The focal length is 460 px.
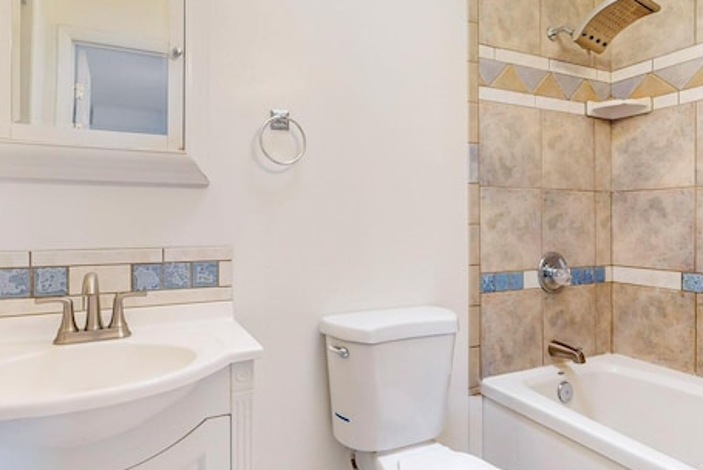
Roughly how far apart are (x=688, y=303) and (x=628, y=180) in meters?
0.55

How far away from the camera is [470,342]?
1772mm

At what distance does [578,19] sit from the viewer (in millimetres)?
2009

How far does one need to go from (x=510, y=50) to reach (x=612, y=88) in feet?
2.07

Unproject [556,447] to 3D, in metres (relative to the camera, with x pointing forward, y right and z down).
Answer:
(1.49, 0.65, 0.67)

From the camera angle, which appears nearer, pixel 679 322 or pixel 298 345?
pixel 298 345

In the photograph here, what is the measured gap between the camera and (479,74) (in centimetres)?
175

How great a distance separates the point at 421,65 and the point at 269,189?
0.74 m

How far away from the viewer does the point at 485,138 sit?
177cm

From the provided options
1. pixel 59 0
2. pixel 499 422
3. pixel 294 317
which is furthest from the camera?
pixel 499 422

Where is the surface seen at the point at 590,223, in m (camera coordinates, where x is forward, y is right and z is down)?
(2.05, 1.05, -0.05)

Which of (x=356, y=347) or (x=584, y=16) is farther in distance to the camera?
(x=584, y=16)

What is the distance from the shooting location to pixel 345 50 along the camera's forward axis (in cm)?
151

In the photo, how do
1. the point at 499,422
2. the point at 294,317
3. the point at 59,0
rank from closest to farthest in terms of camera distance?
the point at 59,0, the point at 294,317, the point at 499,422

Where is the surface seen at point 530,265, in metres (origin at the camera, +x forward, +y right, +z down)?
(1.88, 0.72, 0.12)

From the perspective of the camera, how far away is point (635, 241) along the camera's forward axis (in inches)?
79.1

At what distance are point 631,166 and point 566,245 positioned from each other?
45 centimetres

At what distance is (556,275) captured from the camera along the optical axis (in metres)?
1.90

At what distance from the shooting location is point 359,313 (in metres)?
1.52

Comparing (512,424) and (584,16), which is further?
(584,16)

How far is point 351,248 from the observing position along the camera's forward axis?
60.5 inches

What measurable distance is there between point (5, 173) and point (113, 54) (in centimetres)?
40

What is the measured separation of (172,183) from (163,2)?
1.64ft
